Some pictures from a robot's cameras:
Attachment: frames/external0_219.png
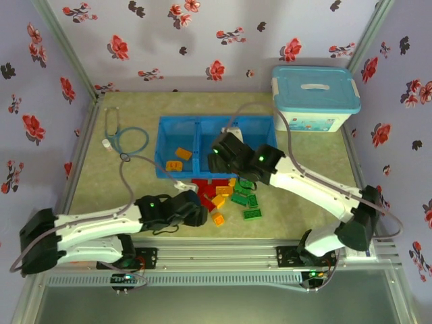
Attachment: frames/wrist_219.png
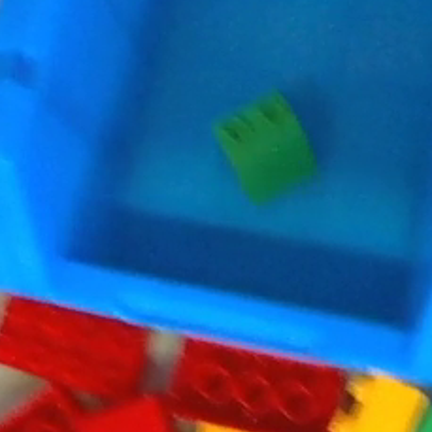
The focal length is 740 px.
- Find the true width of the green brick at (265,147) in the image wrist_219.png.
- about 1.3in
